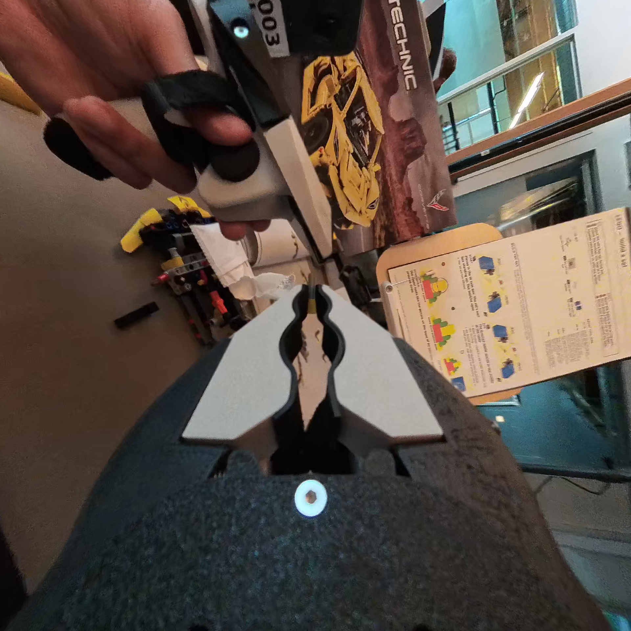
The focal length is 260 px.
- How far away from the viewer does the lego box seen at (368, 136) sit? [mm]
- 426 mm.
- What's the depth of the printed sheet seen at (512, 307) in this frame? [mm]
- 497 mm.
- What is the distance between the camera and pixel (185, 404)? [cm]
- 7.2 cm.
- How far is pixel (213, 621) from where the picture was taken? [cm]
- 3.7 cm.
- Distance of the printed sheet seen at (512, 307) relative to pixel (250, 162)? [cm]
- 54.6 cm.
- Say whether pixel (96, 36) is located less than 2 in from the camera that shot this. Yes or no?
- No.
